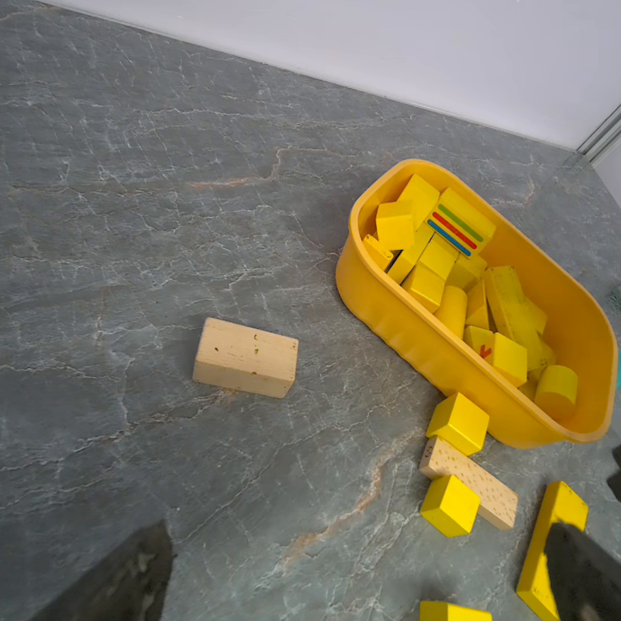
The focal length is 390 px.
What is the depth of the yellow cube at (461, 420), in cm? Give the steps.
True size ≈ 3.4 cm
Endpoints: (451, 444), (471, 401)
Size in the image = √((471 − 451)² + (444 − 401)²) = 47 px
Depth = focal length × true size ÷ size in the image = 390 × 3.4 ÷ 47 = 28.2 cm
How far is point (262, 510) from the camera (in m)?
0.228
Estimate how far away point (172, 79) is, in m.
0.368
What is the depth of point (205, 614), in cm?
19.6
